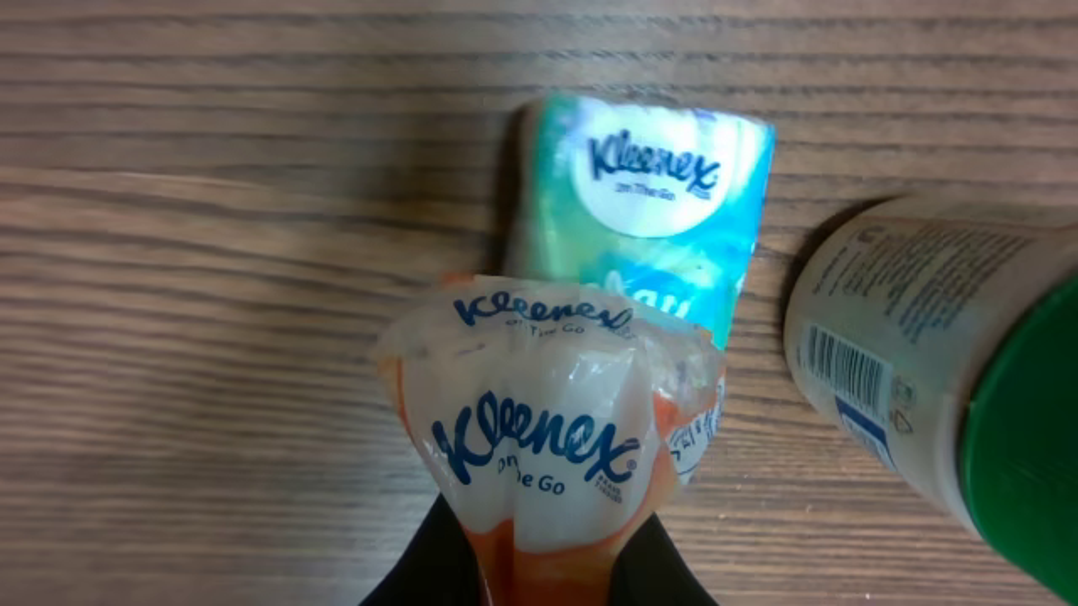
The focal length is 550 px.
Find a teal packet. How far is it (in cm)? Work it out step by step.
Position in the image: (645, 174)
Opposite edges: (525, 194), (755, 236)
Span in the image = √((755 - 525)² + (236 - 194)²) = 234 px
Real span ≈ 5.1 cm
Depth = focal length · real span / span in the image = 550 · 5.1 / 234 = 12.0 cm
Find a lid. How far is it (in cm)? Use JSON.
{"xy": [1019, 440], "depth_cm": 8.4}
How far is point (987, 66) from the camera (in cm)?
13.9
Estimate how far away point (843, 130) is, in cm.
14.0
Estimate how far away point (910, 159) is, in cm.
14.4
